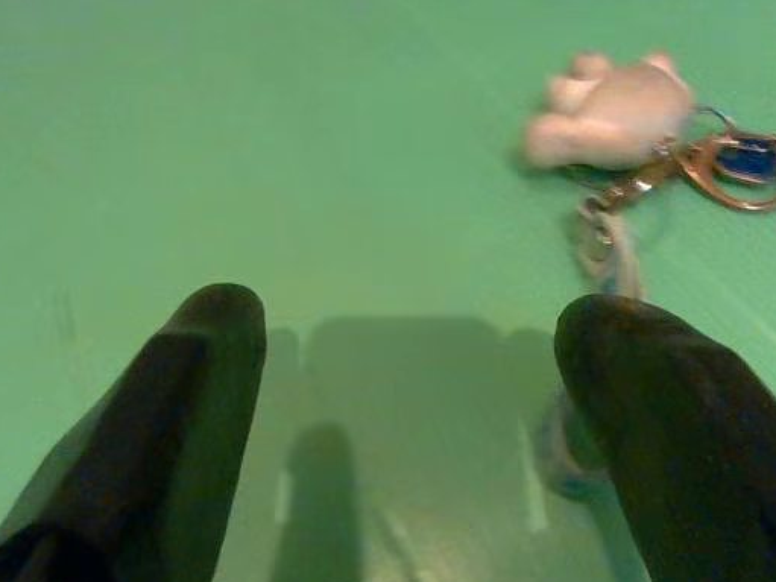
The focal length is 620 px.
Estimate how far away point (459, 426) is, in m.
0.131
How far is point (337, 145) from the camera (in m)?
0.180
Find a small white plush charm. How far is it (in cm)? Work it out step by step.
Pixel: (609, 113)
Endpoints: (550, 110), (693, 110)
Size in pixels = 693 - 550 = 143 px
Actual size ≈ 3.5 cm
Depth = focal length · actual size / size in pixels = 620 · 3.5 / 143 = 15.2 cm
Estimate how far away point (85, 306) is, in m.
0.159
